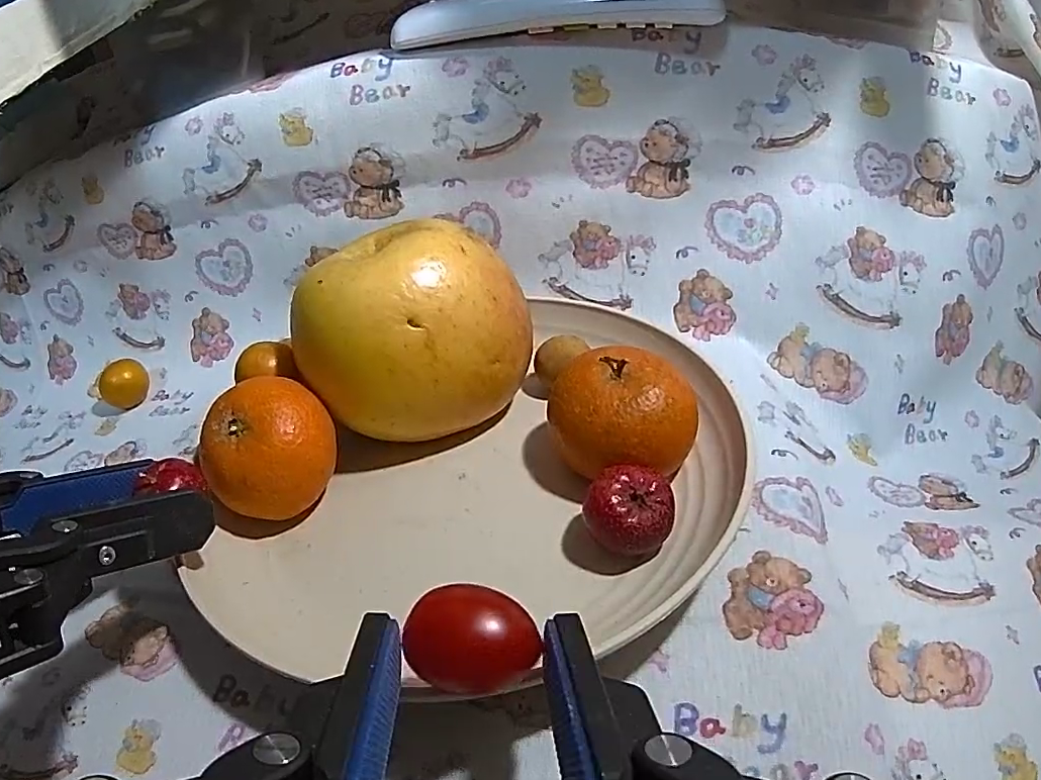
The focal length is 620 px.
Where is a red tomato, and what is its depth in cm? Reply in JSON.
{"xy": [470, 637], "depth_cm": 11.7}
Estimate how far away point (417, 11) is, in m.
0.212
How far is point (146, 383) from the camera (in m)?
0.312
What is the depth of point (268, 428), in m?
0.193
